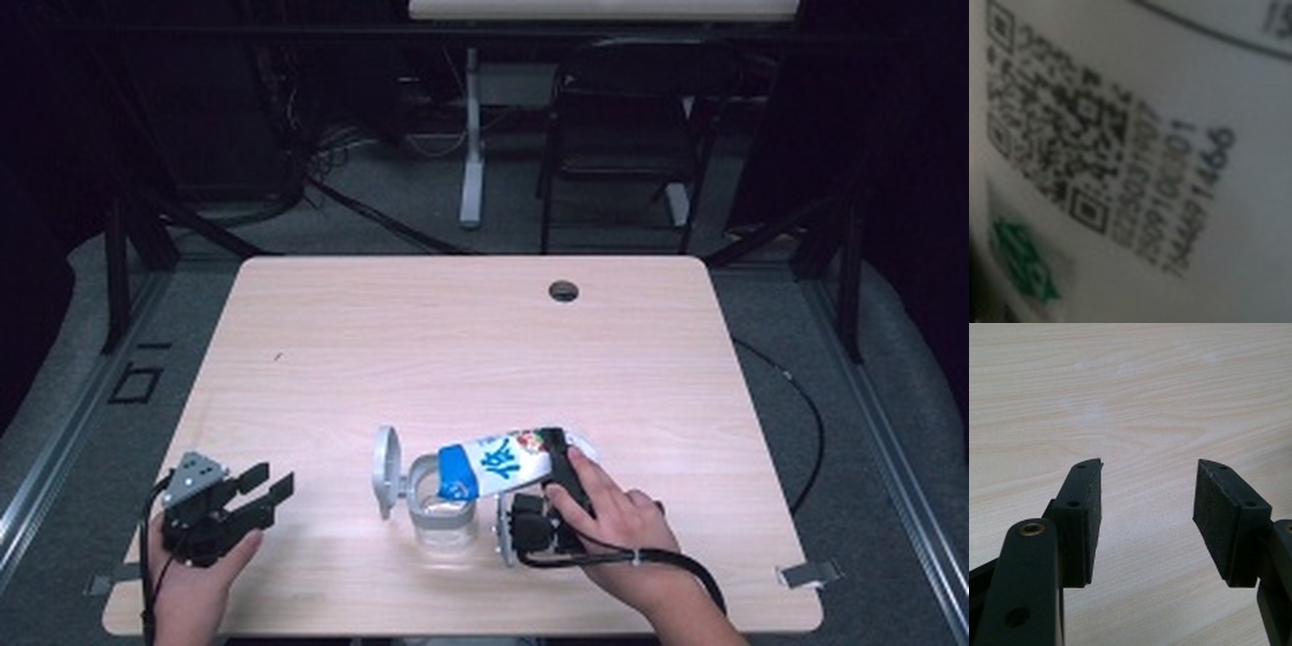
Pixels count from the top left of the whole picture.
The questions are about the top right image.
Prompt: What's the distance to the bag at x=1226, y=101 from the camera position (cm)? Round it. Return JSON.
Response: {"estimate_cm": 5}

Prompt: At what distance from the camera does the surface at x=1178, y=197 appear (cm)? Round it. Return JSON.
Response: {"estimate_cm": 5}

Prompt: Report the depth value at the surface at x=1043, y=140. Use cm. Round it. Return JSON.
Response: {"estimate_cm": 6}

